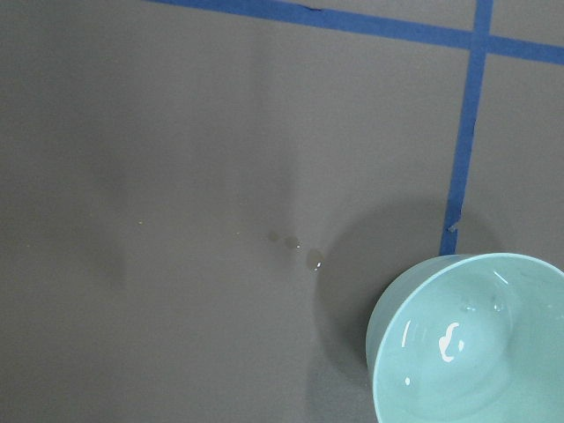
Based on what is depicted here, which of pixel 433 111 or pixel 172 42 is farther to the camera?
pixel 433 111

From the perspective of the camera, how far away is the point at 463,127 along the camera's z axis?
0.750 feet

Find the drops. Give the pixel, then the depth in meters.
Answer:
(315,258), 0.228 meters

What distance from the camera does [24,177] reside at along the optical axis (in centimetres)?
20.5

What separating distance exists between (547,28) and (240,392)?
0.879 ft

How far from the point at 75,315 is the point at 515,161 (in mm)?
258

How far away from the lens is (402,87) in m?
0.221

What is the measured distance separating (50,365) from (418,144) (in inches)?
9.15

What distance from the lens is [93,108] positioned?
204mm

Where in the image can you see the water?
(449,341)

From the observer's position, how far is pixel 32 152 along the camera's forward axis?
0.204 meters

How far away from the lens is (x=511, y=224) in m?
0.239

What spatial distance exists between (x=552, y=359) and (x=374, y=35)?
199mm

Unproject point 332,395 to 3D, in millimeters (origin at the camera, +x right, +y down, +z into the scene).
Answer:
(30, 107, 240)

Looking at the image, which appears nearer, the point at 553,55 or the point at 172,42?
the point at 172,42

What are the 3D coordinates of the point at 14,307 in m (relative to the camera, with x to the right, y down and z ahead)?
(-0.139, 0.049, 0.212)

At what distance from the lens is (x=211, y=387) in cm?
23.0

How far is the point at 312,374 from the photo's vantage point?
237 millimetres
